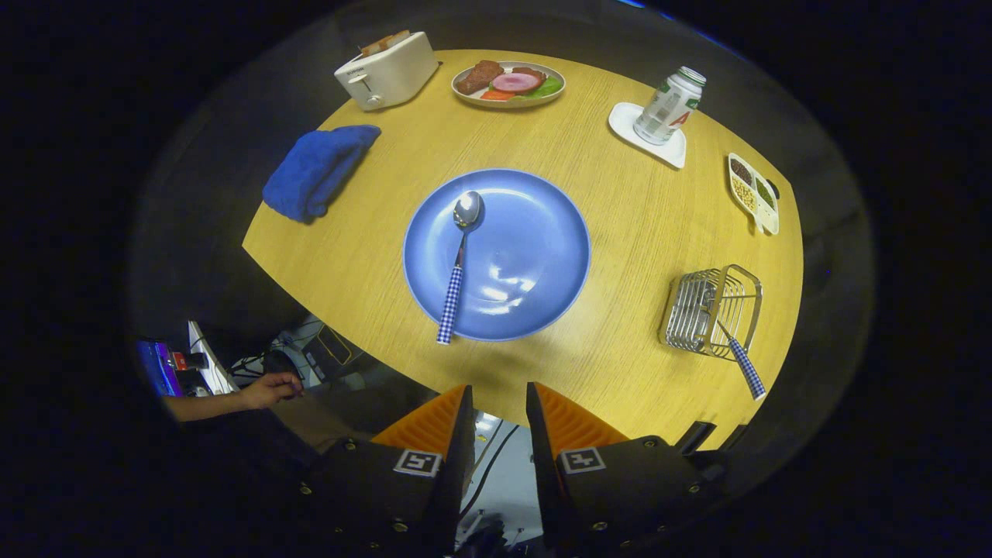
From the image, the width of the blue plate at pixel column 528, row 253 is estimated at 20.5 centimeters.
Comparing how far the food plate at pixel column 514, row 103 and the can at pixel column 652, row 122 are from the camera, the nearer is the can.
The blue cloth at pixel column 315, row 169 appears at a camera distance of 25.1 centimeters.
